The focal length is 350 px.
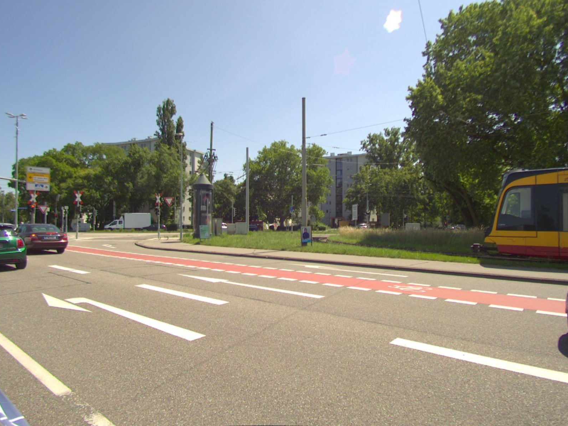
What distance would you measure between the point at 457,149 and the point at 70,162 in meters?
71.6

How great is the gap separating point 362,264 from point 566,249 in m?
6.54

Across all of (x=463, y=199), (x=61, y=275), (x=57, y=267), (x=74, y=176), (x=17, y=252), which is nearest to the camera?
(x=61, y=275)

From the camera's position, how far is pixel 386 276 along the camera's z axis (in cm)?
1066

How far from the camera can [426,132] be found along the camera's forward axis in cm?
2493

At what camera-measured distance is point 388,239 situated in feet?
78.2

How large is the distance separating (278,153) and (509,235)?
6168cm

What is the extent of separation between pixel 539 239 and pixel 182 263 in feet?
41.7

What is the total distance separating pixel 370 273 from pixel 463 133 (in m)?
16.4

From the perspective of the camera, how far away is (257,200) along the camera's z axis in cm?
7895

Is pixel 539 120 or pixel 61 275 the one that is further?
pixel 539 120

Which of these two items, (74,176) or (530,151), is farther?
(74,176)

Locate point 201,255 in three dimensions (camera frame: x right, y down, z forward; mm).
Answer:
(-4316, 2141, 18197)

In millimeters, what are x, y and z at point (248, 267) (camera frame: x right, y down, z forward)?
(-1269, 1862, 12514)

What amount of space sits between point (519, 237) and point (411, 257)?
12.2 ft

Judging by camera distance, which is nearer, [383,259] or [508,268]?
[508,268]

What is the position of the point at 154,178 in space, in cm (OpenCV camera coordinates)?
(-2481, -645, 6660)

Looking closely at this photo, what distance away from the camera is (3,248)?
10.4m

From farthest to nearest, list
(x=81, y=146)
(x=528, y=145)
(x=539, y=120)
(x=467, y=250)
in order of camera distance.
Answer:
(x=81, y=146)
(x=528, y=145)
(x=539, y=120)
(x=467, y=250)

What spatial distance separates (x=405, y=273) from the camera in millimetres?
11367

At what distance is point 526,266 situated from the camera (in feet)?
39.9

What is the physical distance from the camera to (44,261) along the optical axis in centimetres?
1328

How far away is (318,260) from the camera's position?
14569 mm
